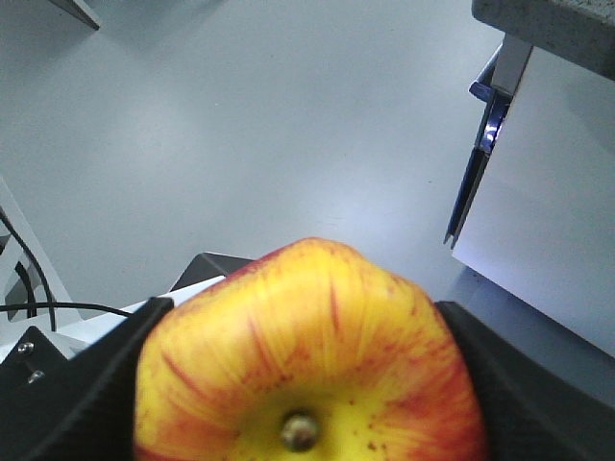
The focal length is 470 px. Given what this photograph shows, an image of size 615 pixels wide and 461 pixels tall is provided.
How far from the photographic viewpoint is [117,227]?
128.3 cm

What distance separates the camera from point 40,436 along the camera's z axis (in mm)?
67

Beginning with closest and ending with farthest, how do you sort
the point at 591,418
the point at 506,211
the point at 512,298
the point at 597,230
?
the point at 591,418 → the point at 597,230 → the point at 506,211 → the point at 512,298

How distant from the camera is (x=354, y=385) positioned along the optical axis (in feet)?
0.28

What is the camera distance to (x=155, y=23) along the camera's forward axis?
1.46 m

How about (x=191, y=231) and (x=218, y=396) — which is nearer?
(x=218, y=396)

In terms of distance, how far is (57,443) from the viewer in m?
0.07

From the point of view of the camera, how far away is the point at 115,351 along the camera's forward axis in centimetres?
9.0

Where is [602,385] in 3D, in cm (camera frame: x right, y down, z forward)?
(59.4, 34.3, 95.5)

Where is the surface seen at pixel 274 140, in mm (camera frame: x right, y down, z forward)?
(-81, -194, 1256)

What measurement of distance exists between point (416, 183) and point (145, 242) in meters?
0.71

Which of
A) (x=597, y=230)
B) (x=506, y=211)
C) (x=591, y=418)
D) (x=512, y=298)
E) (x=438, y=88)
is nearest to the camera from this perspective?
(x=591, y=418)

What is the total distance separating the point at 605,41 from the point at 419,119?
943 millimetres

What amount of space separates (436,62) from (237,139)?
1.816 ft

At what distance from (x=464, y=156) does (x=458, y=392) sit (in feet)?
3.67

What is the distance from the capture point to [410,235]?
110.8 centimetres

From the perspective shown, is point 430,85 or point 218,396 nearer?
point 218,396

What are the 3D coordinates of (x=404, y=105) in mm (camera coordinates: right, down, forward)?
(250, -276, 1208)

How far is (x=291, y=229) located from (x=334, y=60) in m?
0.48

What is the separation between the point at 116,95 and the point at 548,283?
1225 mm

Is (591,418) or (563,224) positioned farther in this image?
(563,224)

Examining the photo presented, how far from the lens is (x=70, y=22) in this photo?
153.4 centimetres

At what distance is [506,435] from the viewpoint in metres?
0.08
